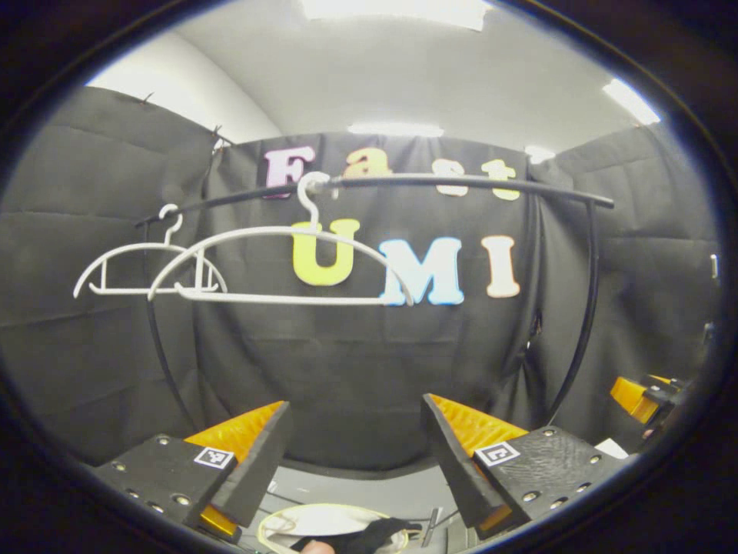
* **point (403, 165) depth from viewpoint:** 1.094 meters
* **point (367, 264) depth from viewpoint:** 1.097 meters
* **point (260, 380) depth from viewpoint:** 1.026 meters
* **point (352, 356) depth from viewpoint:** 1.018 meters
* **point (217, 375) depth from viewpoint:** 1.024 meters
* **point (511, 128) depth from viewpoint:** 2.127 meters
